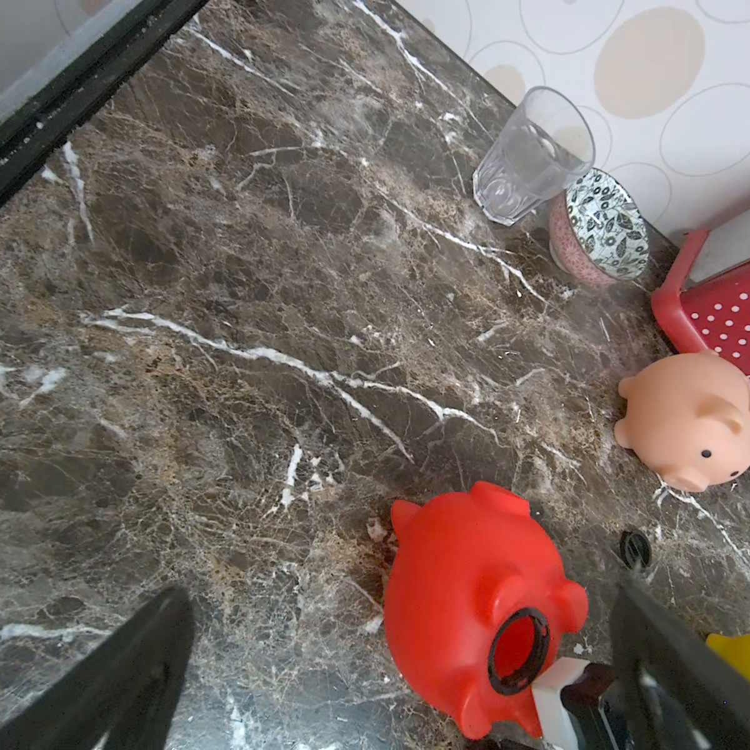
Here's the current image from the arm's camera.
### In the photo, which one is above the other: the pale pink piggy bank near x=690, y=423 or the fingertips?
the pale pink piggy bank near x=690, y=423

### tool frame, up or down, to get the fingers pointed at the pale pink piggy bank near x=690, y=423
down

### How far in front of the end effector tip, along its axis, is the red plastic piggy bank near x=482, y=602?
78 mm

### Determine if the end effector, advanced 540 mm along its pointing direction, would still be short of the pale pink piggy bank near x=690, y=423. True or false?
false

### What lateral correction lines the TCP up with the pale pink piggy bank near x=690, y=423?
right: 248 mm

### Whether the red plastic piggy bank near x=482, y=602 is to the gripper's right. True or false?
true

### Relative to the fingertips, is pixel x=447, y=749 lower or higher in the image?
lower

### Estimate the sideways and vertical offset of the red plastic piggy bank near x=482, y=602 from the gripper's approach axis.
right: 42 mm; down: 103 mm

